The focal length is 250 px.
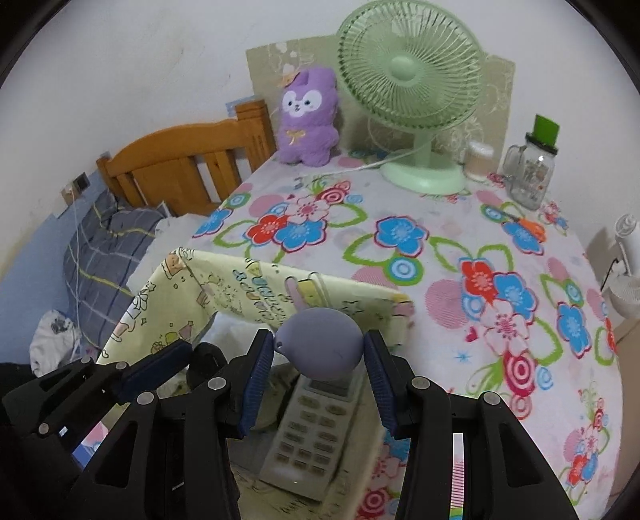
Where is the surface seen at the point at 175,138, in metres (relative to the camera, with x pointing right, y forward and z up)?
(-0.438, 0.580, 0.417)

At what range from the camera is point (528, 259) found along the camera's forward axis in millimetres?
261

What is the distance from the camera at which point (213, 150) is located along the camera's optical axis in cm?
59.0

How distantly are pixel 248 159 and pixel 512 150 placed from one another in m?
0.641

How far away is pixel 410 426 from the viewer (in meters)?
0.063

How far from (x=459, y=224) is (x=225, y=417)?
36.9 cm

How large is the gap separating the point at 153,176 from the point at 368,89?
839 mm

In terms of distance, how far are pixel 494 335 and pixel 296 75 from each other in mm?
563

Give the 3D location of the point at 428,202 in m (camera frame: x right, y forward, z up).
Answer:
(0.179, 0.360, 0.116)

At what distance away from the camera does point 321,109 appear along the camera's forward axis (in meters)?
0.402

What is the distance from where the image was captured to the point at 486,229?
12.15 inches

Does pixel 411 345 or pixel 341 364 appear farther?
pixel 411 345

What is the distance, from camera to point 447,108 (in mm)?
238

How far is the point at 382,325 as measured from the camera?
0.162m

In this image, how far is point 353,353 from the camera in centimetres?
11.5

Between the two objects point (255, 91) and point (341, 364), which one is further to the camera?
point (255, 91)

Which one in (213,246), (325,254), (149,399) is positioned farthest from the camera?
(213,246)

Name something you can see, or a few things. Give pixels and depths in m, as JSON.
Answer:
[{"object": "counter", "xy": [440, 239], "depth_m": 0.303}, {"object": "fan", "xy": [412, 80], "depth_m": 0.219}, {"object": "remote", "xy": [316, 425], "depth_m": 0.138}]
